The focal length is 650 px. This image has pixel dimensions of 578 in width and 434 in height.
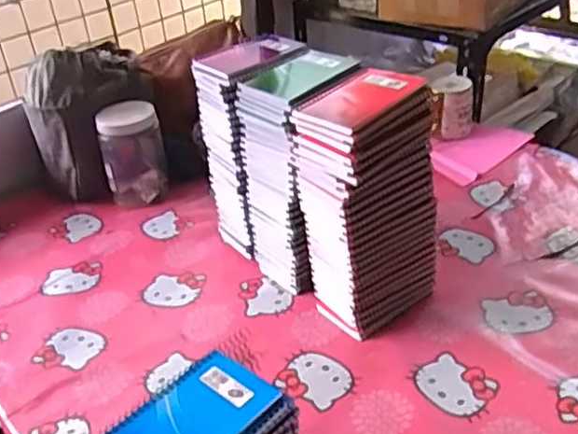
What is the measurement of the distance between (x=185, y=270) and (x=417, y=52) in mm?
1118

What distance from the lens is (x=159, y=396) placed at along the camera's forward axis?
0.556 metres

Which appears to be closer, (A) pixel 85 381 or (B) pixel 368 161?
(B) pixel 368 161

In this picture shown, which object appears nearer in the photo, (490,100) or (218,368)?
(218,368)

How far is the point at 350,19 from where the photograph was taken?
1.344m

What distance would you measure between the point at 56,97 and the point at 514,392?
2.564 ft

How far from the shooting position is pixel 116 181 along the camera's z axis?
42.81 inches

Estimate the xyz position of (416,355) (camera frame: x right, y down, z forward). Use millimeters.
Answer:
(145, 157, 763)

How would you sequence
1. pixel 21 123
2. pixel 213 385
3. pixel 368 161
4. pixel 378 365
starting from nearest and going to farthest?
pixel 213 385, pixel 368 161, pixel 378 365, pixel 21 123

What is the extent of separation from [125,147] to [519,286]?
623 mm

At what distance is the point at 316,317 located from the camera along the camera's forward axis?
2.716 ft

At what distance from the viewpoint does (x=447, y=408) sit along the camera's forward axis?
70.5 cm

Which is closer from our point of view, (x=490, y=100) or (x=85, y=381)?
(x=85, y=381)

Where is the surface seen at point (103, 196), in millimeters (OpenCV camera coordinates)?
(-318, -35, 1105)

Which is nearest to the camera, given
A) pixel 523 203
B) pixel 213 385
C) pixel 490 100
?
pixel 213 385

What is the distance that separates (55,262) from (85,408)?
0.303 metres

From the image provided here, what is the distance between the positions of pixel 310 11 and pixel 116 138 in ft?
2.028

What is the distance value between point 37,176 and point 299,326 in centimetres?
57.1

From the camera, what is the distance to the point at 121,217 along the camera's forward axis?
106.6 centimetres

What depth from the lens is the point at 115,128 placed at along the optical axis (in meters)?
1.019

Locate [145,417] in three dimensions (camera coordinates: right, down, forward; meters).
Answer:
(-0.117, 0.163, 0.538)

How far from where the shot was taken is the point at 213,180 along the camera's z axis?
937mm

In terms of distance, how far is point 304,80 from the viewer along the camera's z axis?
79.4cm
